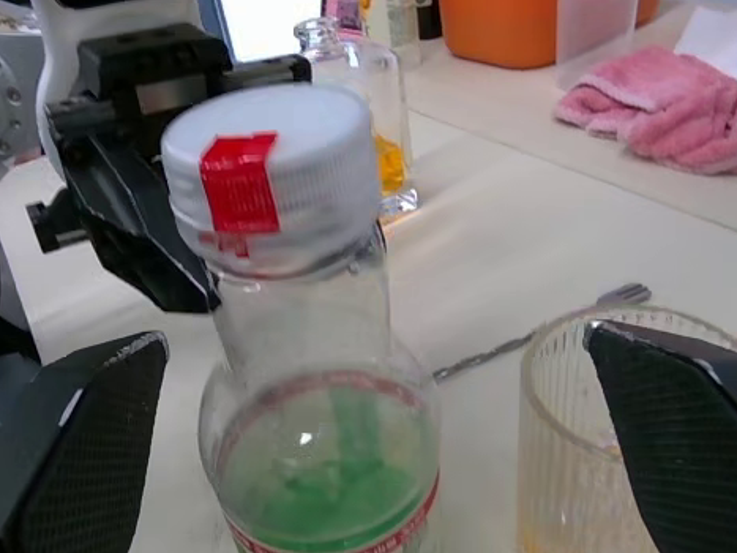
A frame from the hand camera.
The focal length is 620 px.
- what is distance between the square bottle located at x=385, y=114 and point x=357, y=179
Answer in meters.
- approx. 0.332 metres
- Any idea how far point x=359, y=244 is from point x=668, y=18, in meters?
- approx. 0.738 metres
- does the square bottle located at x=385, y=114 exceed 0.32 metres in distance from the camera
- yes
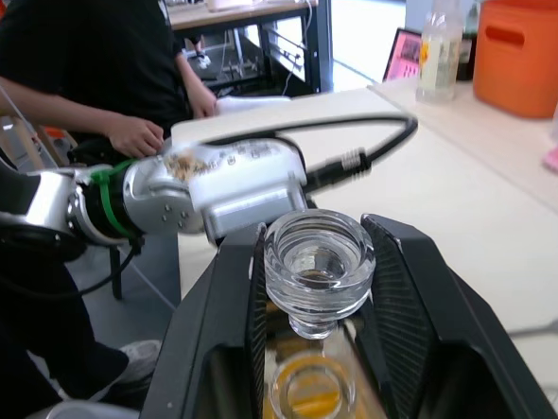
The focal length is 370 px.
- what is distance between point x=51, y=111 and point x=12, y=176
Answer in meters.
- approx. 0.632 metres
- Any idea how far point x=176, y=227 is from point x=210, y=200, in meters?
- approx. 0.135 metres
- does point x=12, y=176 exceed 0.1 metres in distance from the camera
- yes
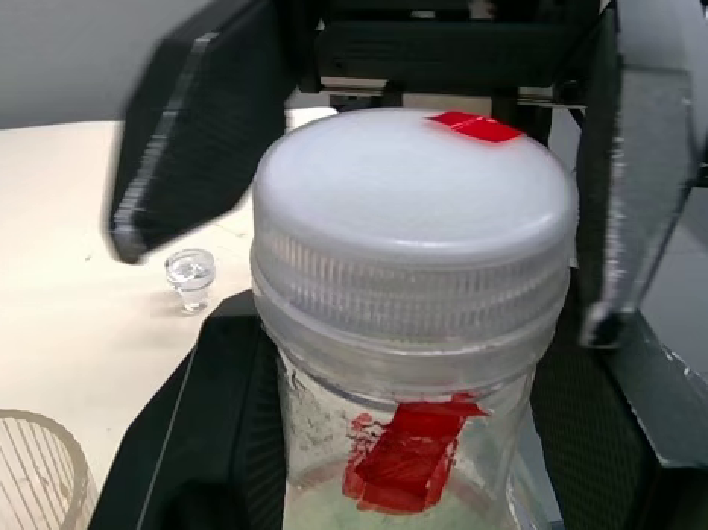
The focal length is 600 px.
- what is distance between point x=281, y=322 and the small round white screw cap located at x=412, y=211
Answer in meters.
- approx. 0.018 metres
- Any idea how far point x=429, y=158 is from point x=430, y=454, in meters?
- approx. 0.033 metres
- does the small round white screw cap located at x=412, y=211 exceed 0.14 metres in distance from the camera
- no
